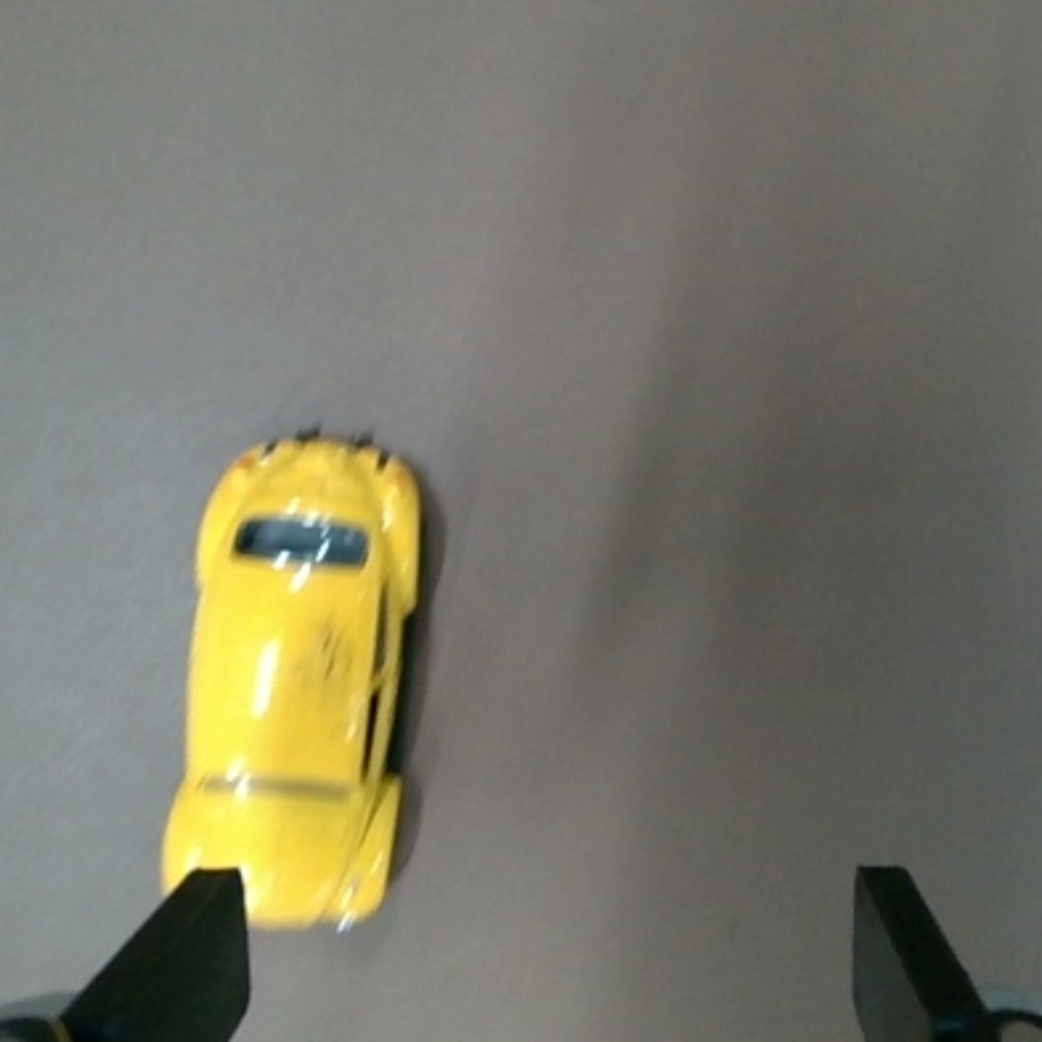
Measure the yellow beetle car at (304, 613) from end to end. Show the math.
Actual size ≈ 10.2 cm
Opposite edges: (270, 927), (324, 439)
Apparent size = sqrt((324 - 270)^2 + (927 - 439)^2) = 491 px
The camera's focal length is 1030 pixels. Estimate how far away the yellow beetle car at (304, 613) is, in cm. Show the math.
Depth = focal length * actual size / apparent size = 1030 * 10.2 / 491 = 21.4 cm
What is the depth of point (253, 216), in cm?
23.6
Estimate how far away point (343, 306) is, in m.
0.239
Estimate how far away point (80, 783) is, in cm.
23.4
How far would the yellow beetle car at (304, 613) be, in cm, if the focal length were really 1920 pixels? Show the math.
Depth = focal length * actual size / apparent size = 1920 * 10.2 / 491 = 39.9 cm
